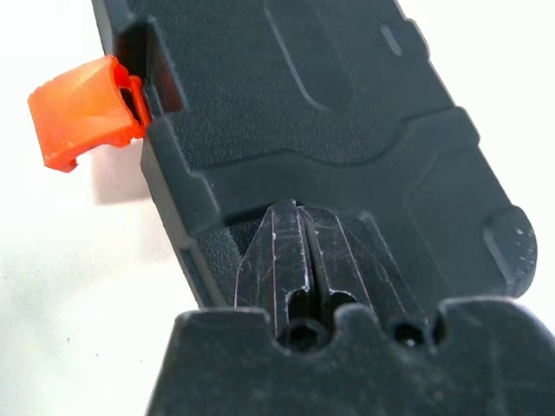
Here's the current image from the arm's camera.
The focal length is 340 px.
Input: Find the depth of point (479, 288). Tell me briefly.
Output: Depth: 0.123 m.
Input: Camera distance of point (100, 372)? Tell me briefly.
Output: 0.130 m.
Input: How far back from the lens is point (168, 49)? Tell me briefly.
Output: About 0.112 m from the camera.
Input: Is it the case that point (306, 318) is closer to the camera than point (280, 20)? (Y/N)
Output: Y.
